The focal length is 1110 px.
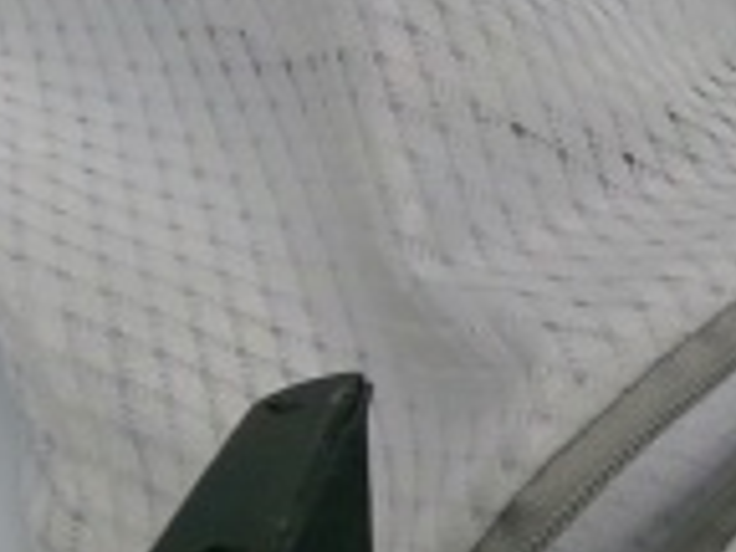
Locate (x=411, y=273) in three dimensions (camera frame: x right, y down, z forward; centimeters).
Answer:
(0.7, 0.0, 17.6)

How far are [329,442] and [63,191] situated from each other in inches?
4.90

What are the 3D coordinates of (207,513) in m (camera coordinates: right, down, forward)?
(-0.011, 0.017, 0.078)

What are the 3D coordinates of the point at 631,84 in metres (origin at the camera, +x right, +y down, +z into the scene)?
(0.048, -0.035, 0.203)

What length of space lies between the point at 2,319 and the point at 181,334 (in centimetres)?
2.8

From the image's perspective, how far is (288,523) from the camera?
2.98 inches

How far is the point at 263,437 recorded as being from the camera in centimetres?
9.1

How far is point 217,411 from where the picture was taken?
16.9cm

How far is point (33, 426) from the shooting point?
0.563ft

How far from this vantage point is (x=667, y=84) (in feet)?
0.670

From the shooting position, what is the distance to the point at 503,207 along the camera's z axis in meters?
0.190

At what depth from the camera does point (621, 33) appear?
0.204m

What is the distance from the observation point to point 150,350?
0.178 meters

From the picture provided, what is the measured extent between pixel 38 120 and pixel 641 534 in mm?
134

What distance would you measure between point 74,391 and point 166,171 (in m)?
0.047

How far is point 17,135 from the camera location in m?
0.213
